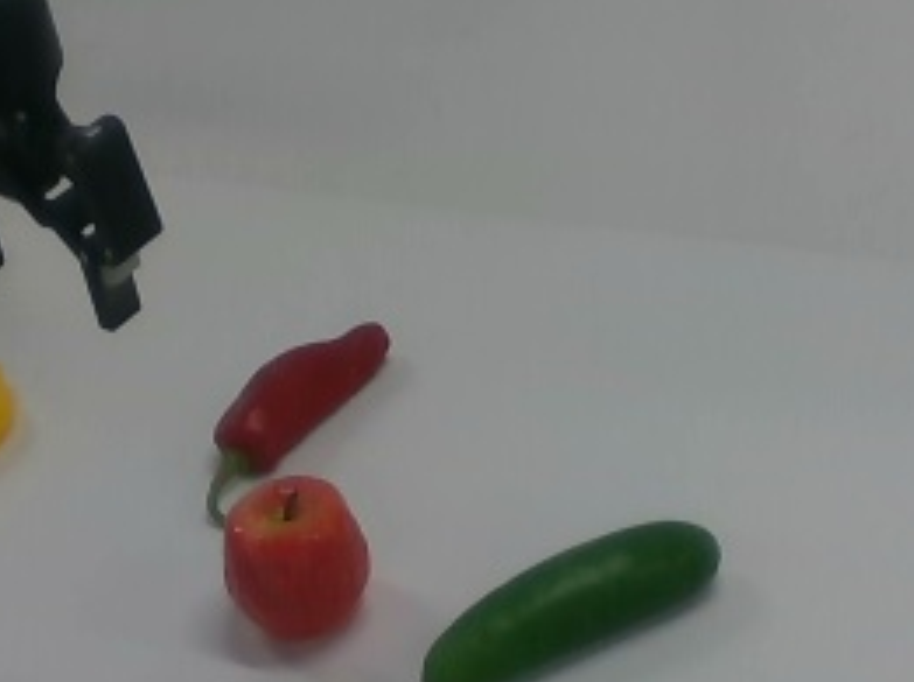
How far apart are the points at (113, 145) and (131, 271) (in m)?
0.069
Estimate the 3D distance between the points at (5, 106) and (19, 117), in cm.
1.1
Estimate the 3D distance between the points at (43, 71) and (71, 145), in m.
0.038
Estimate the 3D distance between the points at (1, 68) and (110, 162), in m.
0.059
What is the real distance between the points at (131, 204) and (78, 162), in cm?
3.9
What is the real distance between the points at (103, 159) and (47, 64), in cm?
4.8
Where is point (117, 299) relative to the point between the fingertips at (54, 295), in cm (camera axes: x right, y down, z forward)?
3.3, 0.2, -4.8
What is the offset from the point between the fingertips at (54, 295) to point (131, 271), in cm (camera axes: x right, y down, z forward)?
3.9, -1.1, -4.7
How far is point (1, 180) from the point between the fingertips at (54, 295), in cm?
8.4
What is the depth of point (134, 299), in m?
0.940
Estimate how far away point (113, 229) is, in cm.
89.5
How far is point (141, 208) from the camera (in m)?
0.905
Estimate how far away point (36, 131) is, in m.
0.896
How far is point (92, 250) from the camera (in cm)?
91.4
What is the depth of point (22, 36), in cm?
87.8
